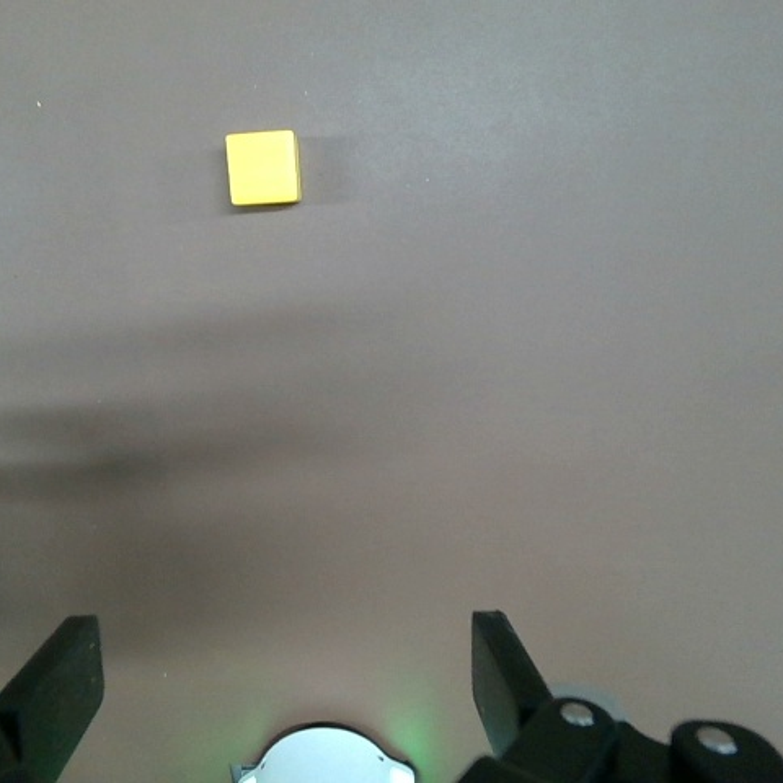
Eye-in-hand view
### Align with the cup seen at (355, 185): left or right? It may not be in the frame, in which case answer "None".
None

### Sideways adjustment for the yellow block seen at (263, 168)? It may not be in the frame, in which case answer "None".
1.4 in to the left

